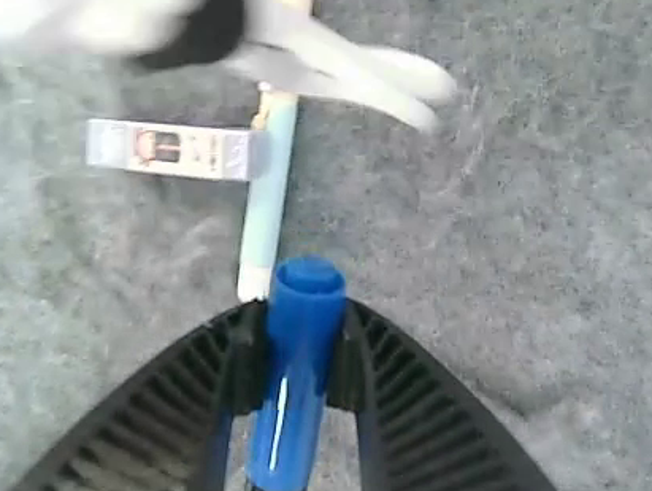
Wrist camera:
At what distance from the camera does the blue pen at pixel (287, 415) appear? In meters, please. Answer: About 0.130 meters.
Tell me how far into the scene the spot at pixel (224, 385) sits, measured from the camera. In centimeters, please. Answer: About 11.2 centimeters.
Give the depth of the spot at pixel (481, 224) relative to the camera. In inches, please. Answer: About 9.8 inches.
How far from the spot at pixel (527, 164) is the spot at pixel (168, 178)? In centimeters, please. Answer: About 12.7 centimeters.
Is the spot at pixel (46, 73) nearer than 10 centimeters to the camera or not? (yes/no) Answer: No.
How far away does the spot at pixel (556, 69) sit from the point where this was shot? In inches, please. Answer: About 9.1 inches.
